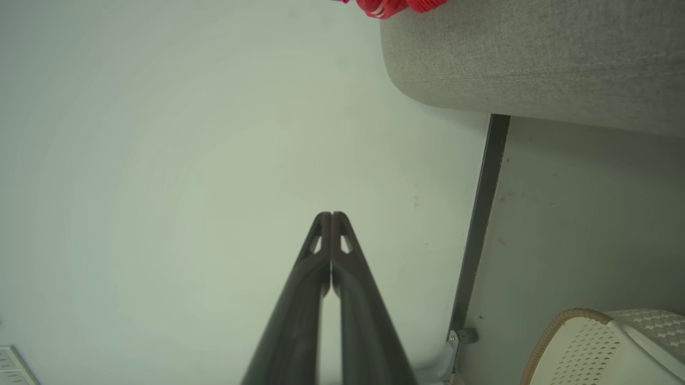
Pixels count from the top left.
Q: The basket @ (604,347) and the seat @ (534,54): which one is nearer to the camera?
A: seat
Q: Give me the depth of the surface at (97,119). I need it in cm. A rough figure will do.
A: 47
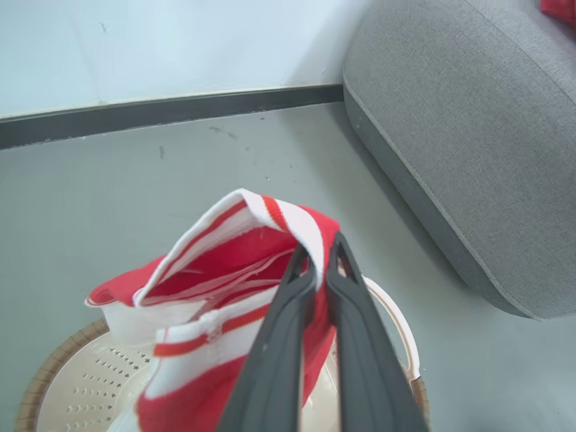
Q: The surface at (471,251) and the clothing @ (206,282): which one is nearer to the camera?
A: clothing @ (206,282)
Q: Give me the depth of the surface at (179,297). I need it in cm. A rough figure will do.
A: 14
